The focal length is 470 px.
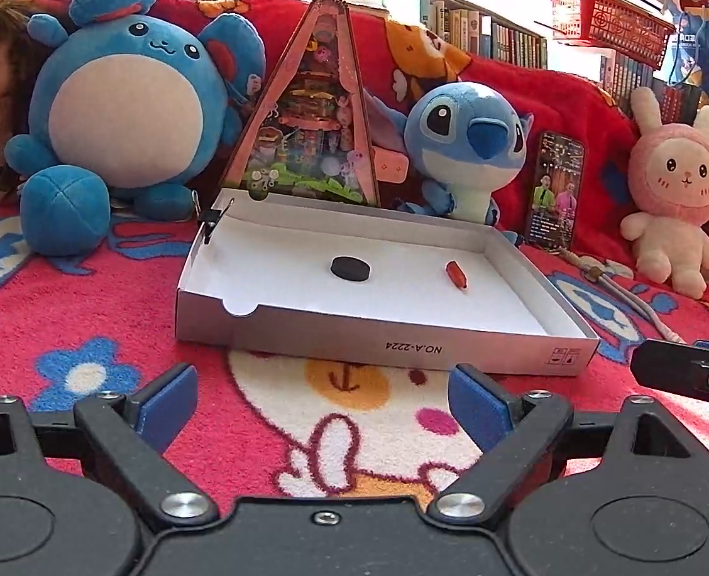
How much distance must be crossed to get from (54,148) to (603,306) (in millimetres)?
558

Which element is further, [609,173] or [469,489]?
[609,173]

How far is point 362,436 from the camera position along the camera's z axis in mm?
236

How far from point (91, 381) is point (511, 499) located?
224 millimetres

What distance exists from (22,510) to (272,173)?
1.428ft

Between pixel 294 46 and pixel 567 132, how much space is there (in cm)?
40.4

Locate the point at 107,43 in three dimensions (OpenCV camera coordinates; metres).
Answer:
(-0.219, -0.217, 0.335)

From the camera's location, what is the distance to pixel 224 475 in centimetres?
19.4

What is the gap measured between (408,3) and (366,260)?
378 mm

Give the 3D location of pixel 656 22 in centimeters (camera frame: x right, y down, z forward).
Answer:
(50.3, -41.6, 55.4)

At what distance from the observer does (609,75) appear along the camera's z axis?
0.581m

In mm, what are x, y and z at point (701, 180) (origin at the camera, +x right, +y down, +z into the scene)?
(495, -140, 517)

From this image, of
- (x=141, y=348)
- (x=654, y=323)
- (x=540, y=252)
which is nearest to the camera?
(x=141, y=348)

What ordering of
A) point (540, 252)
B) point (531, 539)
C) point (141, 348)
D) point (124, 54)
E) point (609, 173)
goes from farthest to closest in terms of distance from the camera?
point (609, 173), point (540, 252), point (124, 54), point (141, 348), point (531, 539)

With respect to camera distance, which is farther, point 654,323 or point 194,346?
point 654,323

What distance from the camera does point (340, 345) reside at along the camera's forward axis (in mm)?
281

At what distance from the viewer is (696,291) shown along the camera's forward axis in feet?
1.714

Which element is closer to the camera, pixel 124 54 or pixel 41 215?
pixel 41 215

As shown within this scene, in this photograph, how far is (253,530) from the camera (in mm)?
56

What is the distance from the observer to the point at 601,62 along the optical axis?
0.570m

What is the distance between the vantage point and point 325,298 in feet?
1.150

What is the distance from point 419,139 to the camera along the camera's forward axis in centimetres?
47.7

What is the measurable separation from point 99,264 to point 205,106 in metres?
0.183
